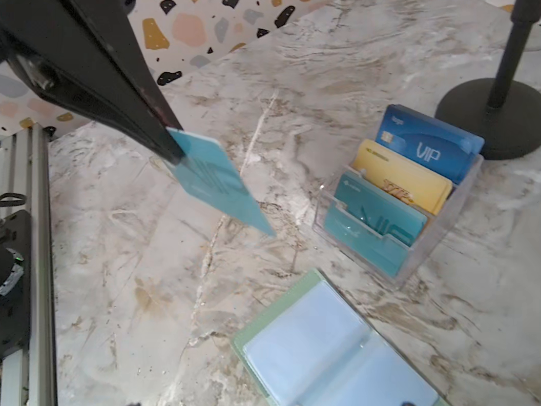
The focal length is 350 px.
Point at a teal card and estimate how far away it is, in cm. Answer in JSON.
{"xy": [206, 175], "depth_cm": 16.5}
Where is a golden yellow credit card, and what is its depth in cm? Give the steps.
Position in the image: (397, 175)
Edges: (357, 155), (445, 200)
Apparent span = sqrt((445 - 357)^2 + (200 - 155)^2) = 99 px
Physical span: about 8.9 cm
Distance = focal length * physical span / apparent span = 350 * 8.9 / 99 = 31.5 cm
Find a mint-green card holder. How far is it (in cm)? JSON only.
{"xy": [336, 382], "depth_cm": 27.2}
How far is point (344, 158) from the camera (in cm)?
41.2
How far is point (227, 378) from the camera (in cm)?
30.1
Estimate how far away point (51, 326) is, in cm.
37.1
